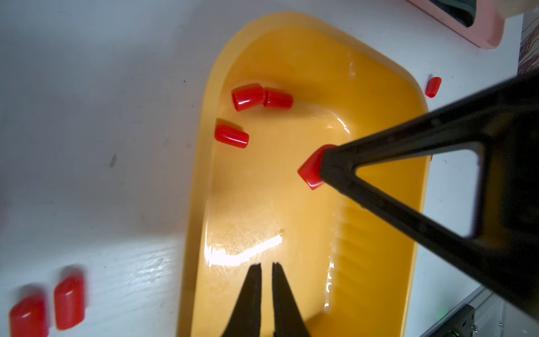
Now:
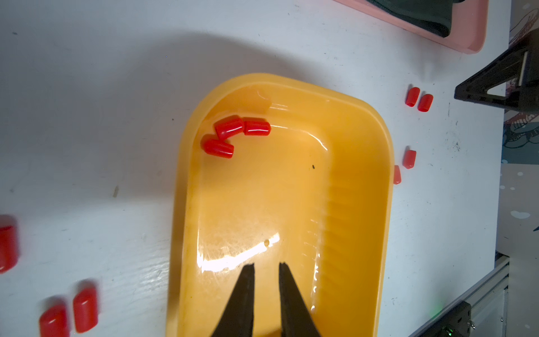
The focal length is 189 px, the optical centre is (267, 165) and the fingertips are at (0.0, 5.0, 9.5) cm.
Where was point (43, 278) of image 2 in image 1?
[17, 261]
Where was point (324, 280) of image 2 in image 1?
[340, 277]
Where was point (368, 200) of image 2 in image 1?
[399, 188]
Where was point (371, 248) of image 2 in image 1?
[401, 240]
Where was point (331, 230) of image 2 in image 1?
[350, 222]
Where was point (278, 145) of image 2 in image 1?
[299, 125]
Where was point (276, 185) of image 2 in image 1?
[295, 169]
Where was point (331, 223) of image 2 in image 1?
[351, 214]
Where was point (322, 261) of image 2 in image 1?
[338, 256]
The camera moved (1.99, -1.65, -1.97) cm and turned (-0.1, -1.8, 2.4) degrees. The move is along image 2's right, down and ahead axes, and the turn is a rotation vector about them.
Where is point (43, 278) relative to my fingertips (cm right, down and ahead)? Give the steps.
Match in image 1: (17, 261)
Lens distortion: small, but non-square pixels can throw off triangulation
Depth ≈ 12.1 cm
Right of the camera ≈ -14.4 cm
Down from the camera ≈ 6.8 cm
Offset = (right, down, depth) − fingertips = (-14.4, 6.8, 12.1) − (0.0, 5.0, 9.5) = (-14.4, 1.8, 2.6) cm
Between the fingers? no
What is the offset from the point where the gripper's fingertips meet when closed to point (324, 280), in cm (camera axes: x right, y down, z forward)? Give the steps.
Match in image 1: (340, 277)
Lens distortion: small
Corrected for the turn = (340, 277) rotated by (0.1, 1.8, -2.4) degrees = (352, 275)
Disparity in x = 352 − 324 = 28 px
Pixels from centre = 352 − 267 = 85 px
Depth = (focal length × move right − pixels from centre × move ahead) ÷ disparity = (189 × 1.99 − 85 × (-1.97)) ÷ 28 = (376.11 − (-167.45)) ÷ 28 = 543.56 ÷ 28 = 19.4 cm
Right of the camera ≈ 5.9 cm
Down from the camera ≈ 11.1 cm
Offset = (right, down, depth) − fingertips = (5.9, 11.1, 19.4) − (0.0, 5.0, 9.5) = (5.9, 6.1, 9.9) cm
Between the fingers? no
